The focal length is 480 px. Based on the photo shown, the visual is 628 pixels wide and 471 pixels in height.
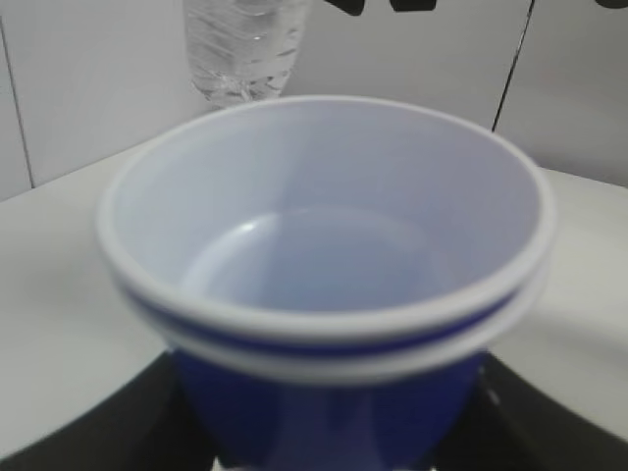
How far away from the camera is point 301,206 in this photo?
0.120 meters

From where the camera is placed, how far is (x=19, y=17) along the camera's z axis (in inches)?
15.38

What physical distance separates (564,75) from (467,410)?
1.997 ft

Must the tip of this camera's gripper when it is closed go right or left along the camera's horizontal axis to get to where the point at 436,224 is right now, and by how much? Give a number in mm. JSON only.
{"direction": "right", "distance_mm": 26}

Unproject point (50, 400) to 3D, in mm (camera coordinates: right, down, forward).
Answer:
(-137, 94, 252)

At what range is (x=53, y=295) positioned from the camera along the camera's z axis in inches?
12.66

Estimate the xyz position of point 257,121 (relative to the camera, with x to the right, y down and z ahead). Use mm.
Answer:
(-13, -22, 109)

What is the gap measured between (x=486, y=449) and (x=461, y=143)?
0.060 m

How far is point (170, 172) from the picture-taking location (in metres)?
0.097

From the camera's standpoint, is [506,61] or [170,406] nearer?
[170,406]

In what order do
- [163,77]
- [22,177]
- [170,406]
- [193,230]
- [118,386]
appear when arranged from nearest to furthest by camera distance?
[170,406]
[193,230]
[118,386]
[22,177]
[163,77]

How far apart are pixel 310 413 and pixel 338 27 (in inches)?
26.40

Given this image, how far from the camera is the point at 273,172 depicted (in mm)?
115

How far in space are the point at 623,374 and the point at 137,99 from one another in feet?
1.697

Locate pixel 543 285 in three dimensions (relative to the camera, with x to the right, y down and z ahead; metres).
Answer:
(0.181, 0.052, 0.385)

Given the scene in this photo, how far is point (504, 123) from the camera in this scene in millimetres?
636

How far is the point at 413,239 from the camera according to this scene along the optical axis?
0.378ft

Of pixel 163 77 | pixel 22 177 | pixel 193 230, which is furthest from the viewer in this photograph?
pixel 163 77

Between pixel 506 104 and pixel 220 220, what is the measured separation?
60.1 cm

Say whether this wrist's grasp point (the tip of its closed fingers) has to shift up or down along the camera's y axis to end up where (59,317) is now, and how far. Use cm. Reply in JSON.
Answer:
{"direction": "down", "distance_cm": 3.0}

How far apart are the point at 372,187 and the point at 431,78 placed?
1.906 ft

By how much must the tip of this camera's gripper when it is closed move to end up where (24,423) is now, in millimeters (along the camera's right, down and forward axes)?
(-145, 69, 119)

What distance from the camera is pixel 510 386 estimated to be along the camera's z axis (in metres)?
0.083

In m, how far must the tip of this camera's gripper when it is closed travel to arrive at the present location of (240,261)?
0.030

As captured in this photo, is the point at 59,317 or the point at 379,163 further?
the point at 59,317

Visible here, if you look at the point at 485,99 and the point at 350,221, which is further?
the point at 485,99

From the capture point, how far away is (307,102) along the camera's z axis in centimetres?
11.3
